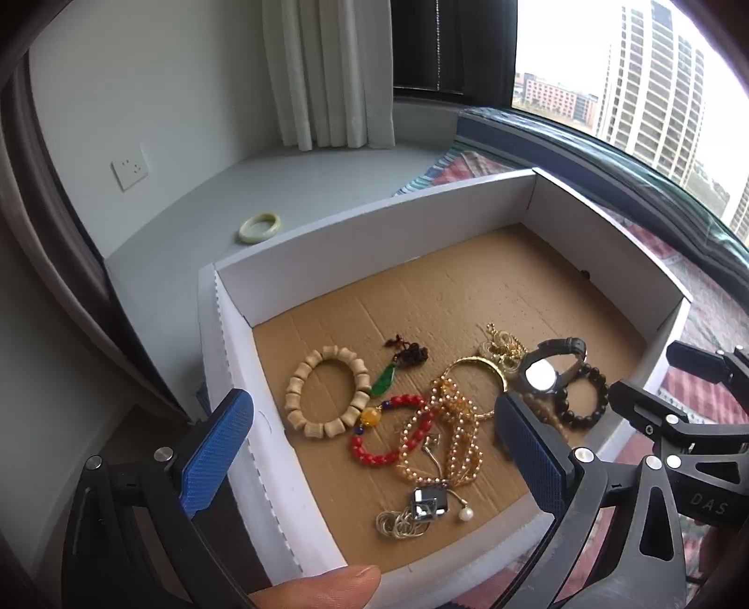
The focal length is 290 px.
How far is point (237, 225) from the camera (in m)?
0.48
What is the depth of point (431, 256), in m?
0.38
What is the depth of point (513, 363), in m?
0.27
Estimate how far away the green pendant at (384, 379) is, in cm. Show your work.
Real size ≈ 3.8 cm
Endpoints: (373, 396), (396, 364)
Size in the image = √((396 − 373)² + (396 − 364)²) = 39 px
Distance = focal length × real size / size in the image = 290 × 3.8 / 39 = 28.3 cm
